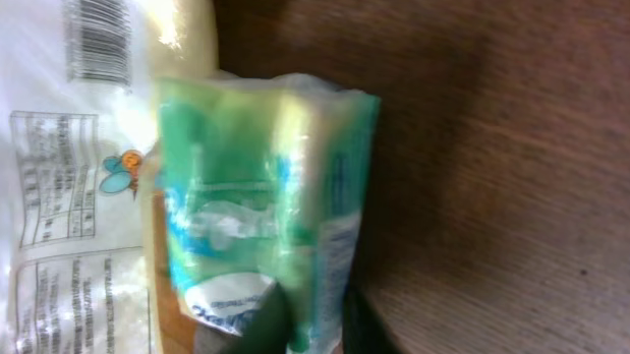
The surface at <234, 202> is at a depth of 7.8 cm.
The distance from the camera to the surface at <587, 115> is 7.0 cm.
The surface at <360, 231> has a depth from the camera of 9.8 cm.
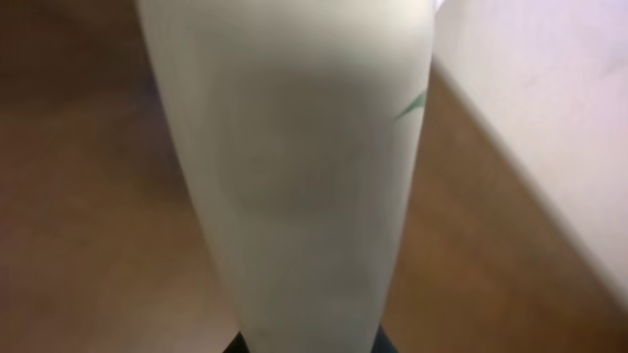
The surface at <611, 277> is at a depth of 44.7 cm.
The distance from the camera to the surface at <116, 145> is 14.9 cm.
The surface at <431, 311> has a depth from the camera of 25.9 cm.
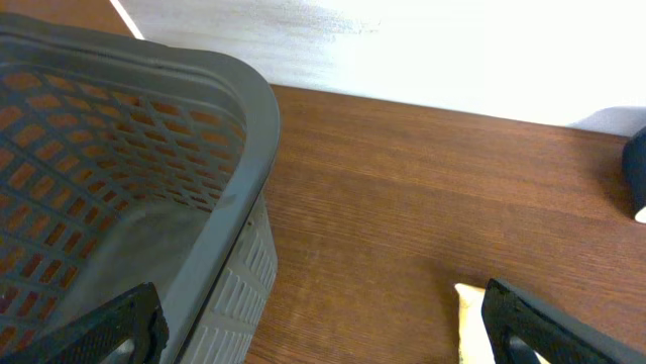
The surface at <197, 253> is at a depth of 14.6 cm.
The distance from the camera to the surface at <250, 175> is 16.6 cm.
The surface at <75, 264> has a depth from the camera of 40.0 cm.
